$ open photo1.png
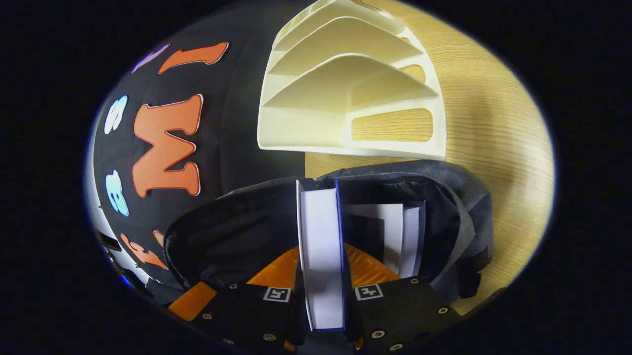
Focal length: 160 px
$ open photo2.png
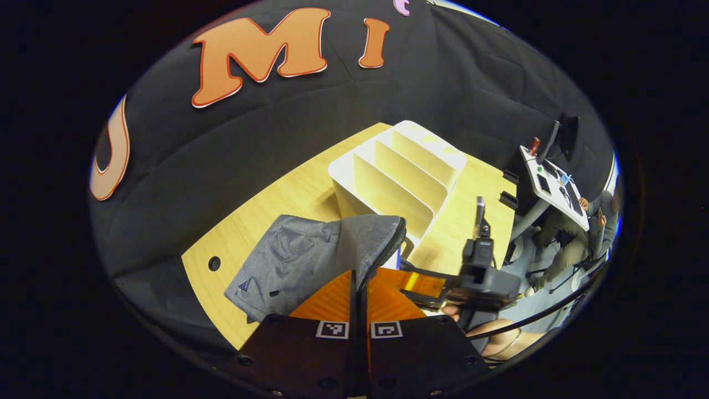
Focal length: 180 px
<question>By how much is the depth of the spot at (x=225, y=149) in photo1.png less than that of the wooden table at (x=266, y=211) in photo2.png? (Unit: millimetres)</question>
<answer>90 mm</answer>
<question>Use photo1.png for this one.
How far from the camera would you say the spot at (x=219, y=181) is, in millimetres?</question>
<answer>466 mm</answer>
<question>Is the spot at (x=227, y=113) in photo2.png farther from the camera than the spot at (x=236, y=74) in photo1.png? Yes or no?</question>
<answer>No</answer>
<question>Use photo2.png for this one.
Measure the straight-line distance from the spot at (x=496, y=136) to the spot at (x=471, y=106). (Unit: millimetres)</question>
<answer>218 mm</answer>
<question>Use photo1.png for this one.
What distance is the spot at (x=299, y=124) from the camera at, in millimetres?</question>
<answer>282 mm</answer>
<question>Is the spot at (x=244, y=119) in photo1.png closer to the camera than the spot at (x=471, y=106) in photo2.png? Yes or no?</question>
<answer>Yes</answer>
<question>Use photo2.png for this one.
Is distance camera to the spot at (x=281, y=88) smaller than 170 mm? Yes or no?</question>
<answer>No</answer>
